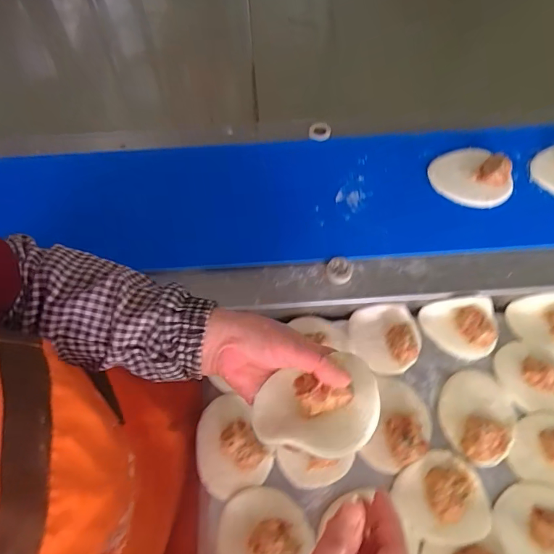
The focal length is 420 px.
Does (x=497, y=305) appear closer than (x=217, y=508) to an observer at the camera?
No

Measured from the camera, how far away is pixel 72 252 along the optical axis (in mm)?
369

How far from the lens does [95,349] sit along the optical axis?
34.5 centimetres

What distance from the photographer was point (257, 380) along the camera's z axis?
13.72 inches

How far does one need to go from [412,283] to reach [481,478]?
0.725 feet

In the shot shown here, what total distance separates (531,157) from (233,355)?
512 millimetres

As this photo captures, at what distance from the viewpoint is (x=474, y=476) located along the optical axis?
43.2 cm

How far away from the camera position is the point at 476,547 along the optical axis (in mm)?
397

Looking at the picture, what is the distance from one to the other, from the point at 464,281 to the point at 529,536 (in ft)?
0.88

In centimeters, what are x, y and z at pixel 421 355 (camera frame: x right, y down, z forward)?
(17.4, 9.5, 50.2)

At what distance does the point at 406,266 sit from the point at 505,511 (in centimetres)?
27.5

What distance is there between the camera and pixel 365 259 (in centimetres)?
51.5

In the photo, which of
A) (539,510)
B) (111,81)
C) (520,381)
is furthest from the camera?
(111,81)

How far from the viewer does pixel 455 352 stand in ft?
1.63

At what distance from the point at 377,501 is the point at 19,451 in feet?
0.76

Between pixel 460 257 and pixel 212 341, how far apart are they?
339mm

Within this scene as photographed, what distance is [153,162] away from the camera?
0.61 meters

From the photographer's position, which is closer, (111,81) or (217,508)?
(217,508)

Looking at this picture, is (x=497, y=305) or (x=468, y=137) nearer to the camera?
(x=497, y=305)

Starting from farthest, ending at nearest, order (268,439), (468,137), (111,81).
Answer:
1. (111,81)
2. (468,137)
3. (268,439)

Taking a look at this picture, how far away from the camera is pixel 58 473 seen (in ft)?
0.85

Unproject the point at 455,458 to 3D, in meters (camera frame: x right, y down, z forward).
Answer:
(0.187, 0.191, 0.439)

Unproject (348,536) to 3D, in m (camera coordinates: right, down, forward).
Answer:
(0.044, 0.161, 0.260)
